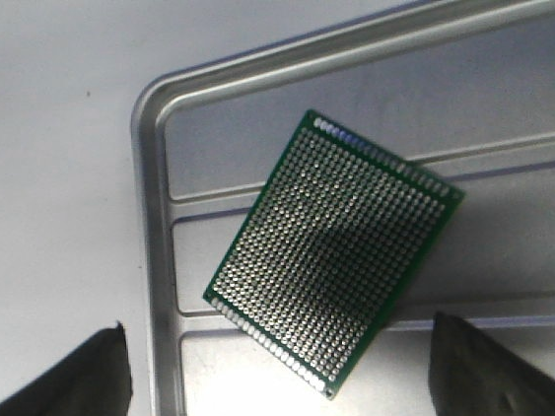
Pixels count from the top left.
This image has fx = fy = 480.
Based on the wrist camera, what up or down move of the end effector aligns it with the silver tray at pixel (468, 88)? [metres] Round it. Answer in a sentence.
=> Relative to where the jaws point in the wrist view, the silver tray is 0.06m up.
How far forward along the gripper's pointing direction does the green circuit board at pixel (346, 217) sit relative to the gripper's fingertips? [metres] Round it. Answer in a sentence.
=> The approach depth from the fingertips to the green circuit board is about 0.06m.
How far sideways must you move the gripper to be aligned with the green circuit board? [metres] Round it. Answer in a sentence.
=> The lateral shift required before the jaws line up with the green circuit board is 0.02m to the right.
Which way to the silver tray from the tool tip, left or right? Answer in a sentence.
=> With respect to the fingers, the silver tray is located on the right.
What distance along the pointing axis separates the jaws from the silver tray? [metres] Round it. Answer in a sentence.
=> The forward distance from the fingertips along the approach axis to the silver tray is 0.06m.
